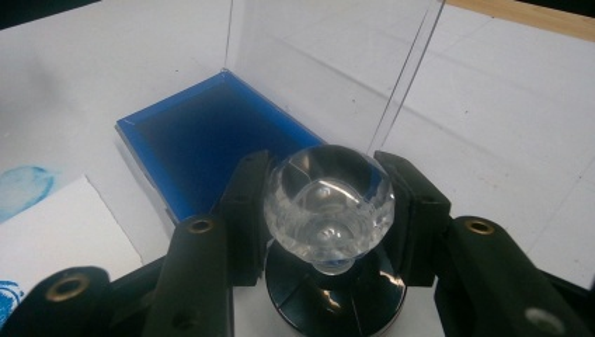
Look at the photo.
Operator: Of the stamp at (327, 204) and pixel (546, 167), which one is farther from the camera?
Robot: Pixel (546, 167).
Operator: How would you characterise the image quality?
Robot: The image is somewhat soft and grainy, although the main objects remain discernible.
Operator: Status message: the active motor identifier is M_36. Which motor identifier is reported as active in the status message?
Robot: M_36
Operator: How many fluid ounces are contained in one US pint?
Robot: 16 fluid ounces
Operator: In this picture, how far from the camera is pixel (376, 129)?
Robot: Around 7.5 in.
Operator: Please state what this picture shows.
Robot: The picture shows a black gripper holding a clear, rounded knob attached to a dark, glossy base, with an open blue ink pad behind it.
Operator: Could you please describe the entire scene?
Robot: Two black gripper fingers hold a clear knob on a shiny dark base above a white surface. Behind it lies a blue pad in a case with a raised transparent lid. To the left, there is a piece of white paper with blue marks, and a blue smudge is visible on the surface nearby.
